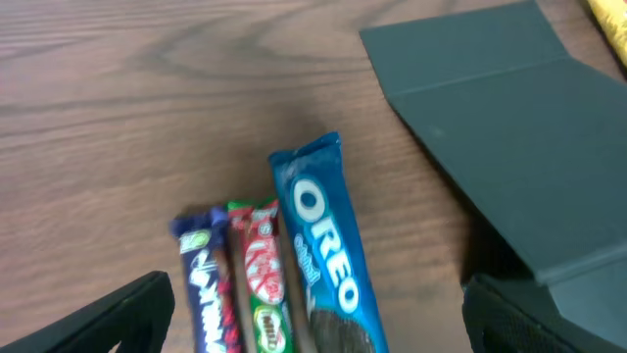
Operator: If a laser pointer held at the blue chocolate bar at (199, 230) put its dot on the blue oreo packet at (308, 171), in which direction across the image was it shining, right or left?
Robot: Right
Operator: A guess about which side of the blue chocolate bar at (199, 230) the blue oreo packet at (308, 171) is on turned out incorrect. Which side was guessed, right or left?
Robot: Left
